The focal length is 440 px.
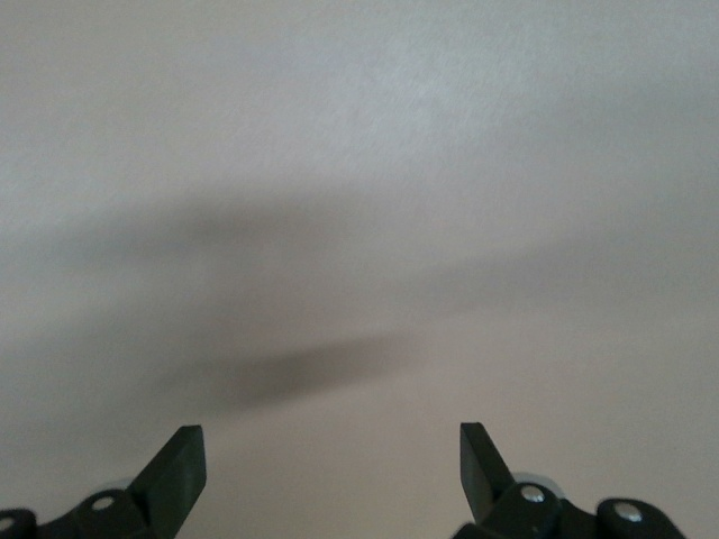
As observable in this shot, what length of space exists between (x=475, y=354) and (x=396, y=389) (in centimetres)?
5.5

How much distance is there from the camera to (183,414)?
26.0cm

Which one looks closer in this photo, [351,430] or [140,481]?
[140,481]

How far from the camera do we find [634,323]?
28.0 cm

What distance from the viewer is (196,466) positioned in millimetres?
142

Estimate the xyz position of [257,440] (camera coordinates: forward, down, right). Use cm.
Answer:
(27.1, 10.6, -6.5)

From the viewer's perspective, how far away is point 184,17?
21.8 cm

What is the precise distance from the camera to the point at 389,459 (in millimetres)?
285

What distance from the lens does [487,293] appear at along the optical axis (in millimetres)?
266

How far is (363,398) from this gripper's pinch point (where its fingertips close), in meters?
0.111

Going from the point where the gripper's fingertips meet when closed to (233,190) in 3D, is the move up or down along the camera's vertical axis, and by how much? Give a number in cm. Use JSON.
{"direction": "up", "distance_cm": 10.4}

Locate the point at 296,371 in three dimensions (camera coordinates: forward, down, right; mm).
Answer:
(263, 60, -40)

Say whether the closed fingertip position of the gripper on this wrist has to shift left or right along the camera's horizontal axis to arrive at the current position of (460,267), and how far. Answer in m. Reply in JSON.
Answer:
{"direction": "right", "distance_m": 0.069}

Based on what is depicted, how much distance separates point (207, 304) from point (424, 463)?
17.3 centimetres

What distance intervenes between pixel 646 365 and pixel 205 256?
0.948 feet

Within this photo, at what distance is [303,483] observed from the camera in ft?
0.927

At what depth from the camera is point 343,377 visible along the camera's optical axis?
26.8 centimetres

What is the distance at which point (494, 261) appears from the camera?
0.262 meters

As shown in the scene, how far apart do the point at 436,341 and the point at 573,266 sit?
0.097 m

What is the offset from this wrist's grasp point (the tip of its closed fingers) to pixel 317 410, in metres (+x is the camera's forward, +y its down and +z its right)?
(0.107, 0.027, -0.017)

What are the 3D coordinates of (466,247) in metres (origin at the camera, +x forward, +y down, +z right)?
(0.259, -0.014, 0.062)

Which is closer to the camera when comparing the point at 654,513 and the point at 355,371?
the point at 654,513

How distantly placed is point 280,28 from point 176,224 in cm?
11.6

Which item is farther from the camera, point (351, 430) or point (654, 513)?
point (351, 430)

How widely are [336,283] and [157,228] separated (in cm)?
10.2
